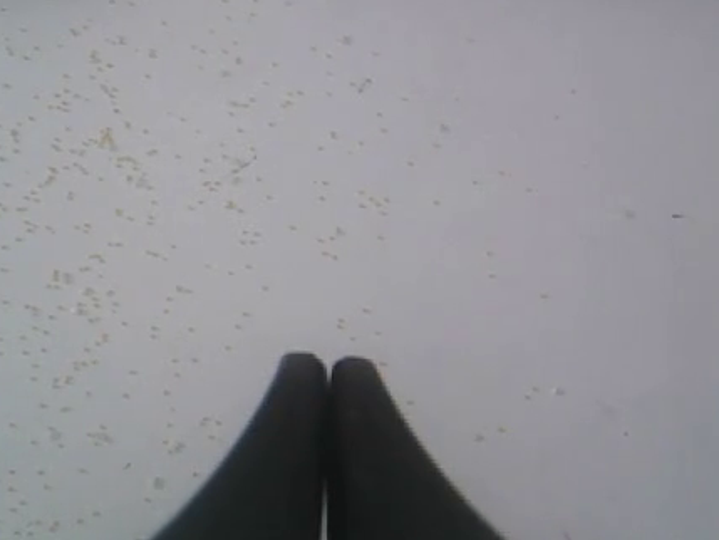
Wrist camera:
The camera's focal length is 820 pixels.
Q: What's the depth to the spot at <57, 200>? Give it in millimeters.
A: Roughly 345 millimeters.
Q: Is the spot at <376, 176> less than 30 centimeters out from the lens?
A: no
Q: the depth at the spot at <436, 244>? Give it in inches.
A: It's 13.9 inches away.
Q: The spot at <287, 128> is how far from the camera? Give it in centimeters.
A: Somewhere near 35.7 centimeters.
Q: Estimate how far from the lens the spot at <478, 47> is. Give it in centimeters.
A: I'd say 36.9 centimeters.
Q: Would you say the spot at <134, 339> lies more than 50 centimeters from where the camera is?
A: no
